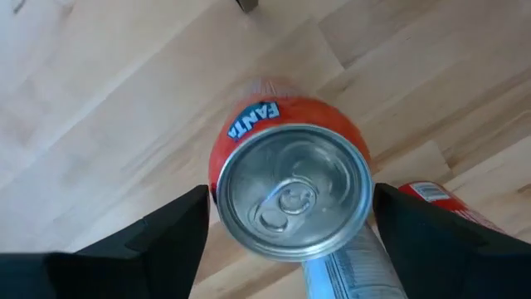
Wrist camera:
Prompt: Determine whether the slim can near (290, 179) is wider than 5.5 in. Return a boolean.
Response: false

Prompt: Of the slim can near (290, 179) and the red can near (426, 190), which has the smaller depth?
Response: the slim can

